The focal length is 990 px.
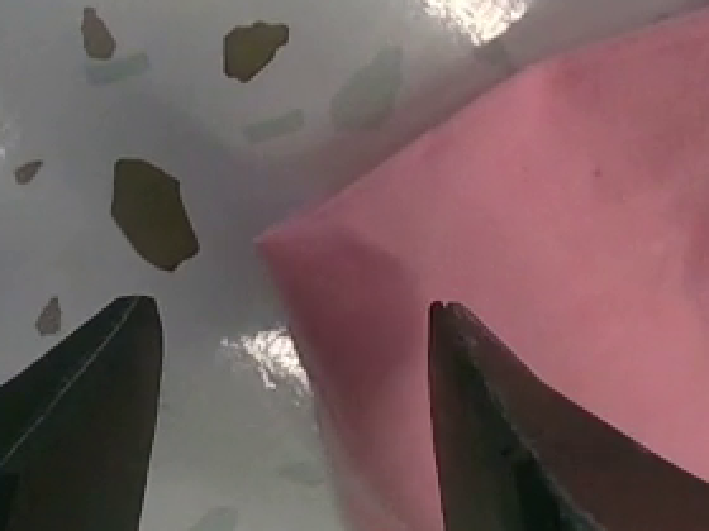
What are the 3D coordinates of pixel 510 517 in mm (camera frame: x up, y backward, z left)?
(-21, -85, -13)

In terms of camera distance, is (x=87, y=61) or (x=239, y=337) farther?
(x=239, y=337)

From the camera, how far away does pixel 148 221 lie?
0.17 meters

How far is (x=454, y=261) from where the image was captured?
174 millimetres

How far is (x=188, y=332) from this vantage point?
177mm

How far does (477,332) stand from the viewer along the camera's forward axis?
0.13 metres

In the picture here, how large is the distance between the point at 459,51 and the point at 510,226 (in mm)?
32

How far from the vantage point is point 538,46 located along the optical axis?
171 mm

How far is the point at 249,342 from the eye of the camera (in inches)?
7.08

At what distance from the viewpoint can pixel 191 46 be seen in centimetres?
16.1

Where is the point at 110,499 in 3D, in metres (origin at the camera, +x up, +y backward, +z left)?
(-0.027, -0.116, 0.028)

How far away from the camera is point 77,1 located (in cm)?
15.5

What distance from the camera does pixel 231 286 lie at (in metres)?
0.18

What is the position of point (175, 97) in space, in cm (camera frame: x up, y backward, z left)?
(2.8, -16.3, 3.0)

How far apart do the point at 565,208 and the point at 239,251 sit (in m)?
0.06

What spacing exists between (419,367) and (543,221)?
0.03 metres

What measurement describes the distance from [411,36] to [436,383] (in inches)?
2.46

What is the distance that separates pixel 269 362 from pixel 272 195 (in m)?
0.03

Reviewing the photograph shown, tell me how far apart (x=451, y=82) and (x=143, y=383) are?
74 mm
